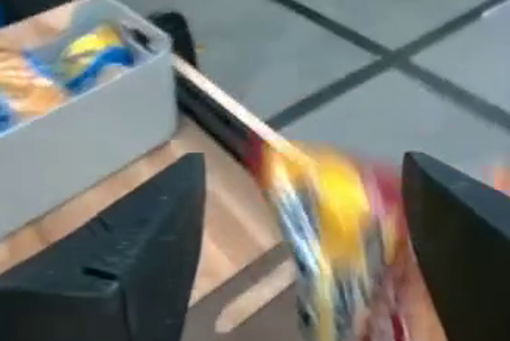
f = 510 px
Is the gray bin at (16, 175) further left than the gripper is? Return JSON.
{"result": true}

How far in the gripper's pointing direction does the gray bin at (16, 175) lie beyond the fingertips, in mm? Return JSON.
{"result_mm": 185}

